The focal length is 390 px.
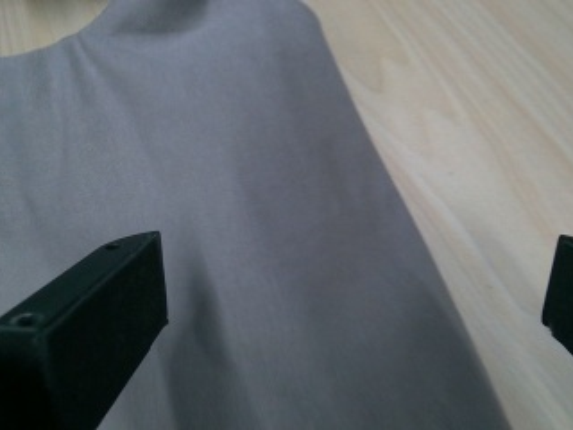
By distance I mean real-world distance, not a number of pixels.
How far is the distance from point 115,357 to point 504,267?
134 millimetres

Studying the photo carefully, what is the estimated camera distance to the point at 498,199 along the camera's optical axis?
154mm

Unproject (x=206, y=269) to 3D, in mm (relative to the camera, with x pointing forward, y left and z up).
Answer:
(113, 22, -16)

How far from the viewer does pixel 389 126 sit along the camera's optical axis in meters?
0.173

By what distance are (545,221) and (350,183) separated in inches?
3.30

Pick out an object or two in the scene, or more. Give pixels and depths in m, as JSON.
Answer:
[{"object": "grey cloth", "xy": [187, 206], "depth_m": 0.120}]

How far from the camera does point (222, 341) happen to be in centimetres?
10.6

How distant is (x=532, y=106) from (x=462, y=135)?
39mm

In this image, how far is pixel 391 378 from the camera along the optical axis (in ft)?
0.348

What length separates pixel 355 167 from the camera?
0.465ft

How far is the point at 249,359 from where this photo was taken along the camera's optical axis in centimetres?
10.4

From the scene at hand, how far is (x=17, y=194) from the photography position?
0.137 m

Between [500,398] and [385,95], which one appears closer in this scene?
[500,398]

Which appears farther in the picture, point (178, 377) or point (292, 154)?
point (292, 154)

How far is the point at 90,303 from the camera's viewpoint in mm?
64

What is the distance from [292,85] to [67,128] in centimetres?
7.8

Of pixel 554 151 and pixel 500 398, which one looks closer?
pixel 500 398

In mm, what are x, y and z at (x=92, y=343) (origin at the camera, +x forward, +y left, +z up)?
(64, 31, -20)
